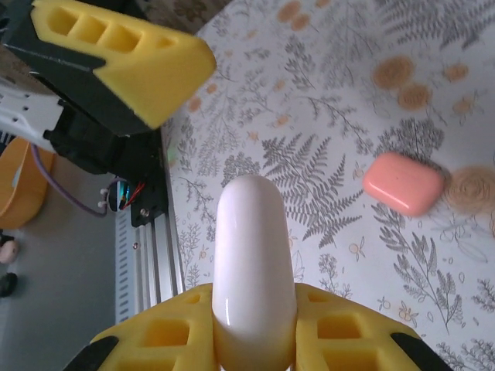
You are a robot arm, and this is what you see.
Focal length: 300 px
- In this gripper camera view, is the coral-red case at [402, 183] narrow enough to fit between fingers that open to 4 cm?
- No.
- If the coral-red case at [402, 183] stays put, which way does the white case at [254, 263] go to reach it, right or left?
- Right.
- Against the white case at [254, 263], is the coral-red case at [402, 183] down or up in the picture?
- Up.
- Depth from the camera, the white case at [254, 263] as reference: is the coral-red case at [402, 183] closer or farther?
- Farther.
